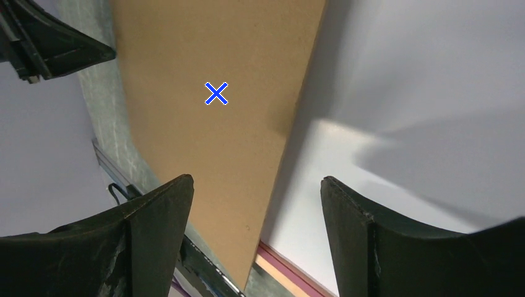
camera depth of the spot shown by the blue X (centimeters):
21.1
